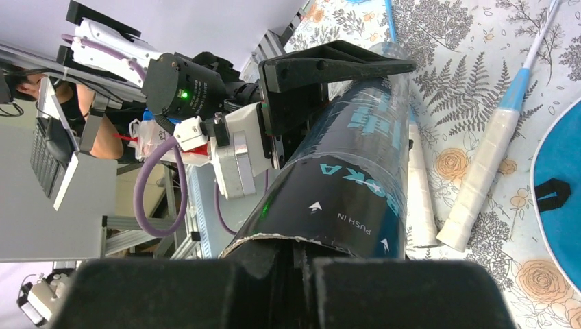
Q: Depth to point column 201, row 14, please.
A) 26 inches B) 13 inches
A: A)
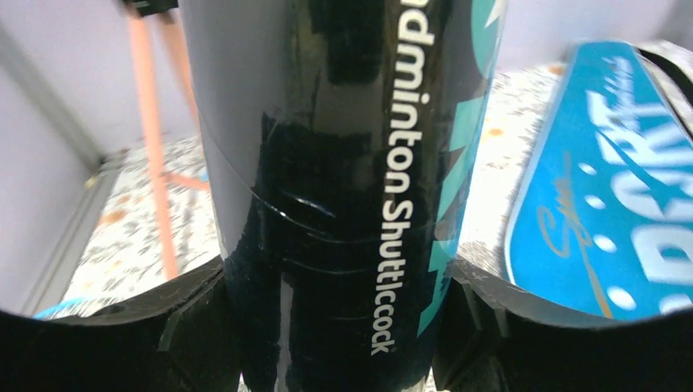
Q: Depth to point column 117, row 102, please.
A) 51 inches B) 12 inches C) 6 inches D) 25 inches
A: D)
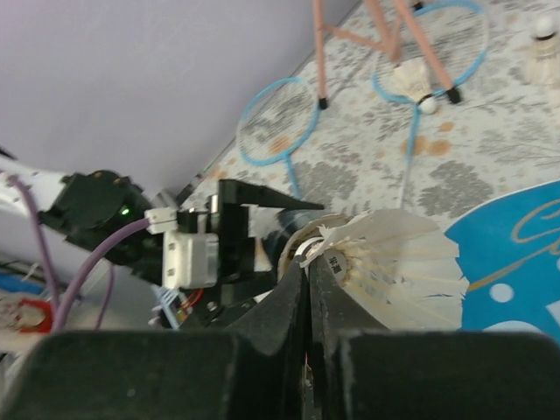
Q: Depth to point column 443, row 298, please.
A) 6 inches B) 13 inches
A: A)
